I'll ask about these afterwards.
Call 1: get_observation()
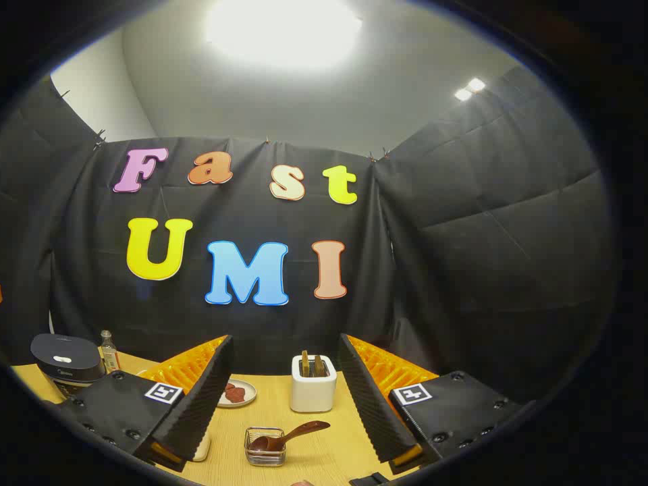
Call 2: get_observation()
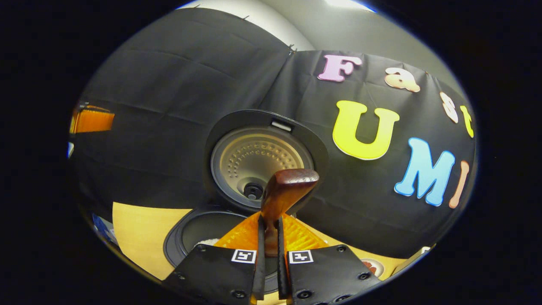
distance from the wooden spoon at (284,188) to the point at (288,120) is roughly 5.7 in
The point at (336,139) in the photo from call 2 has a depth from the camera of 26.2 in.
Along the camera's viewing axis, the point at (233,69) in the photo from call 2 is 30.8 in out.
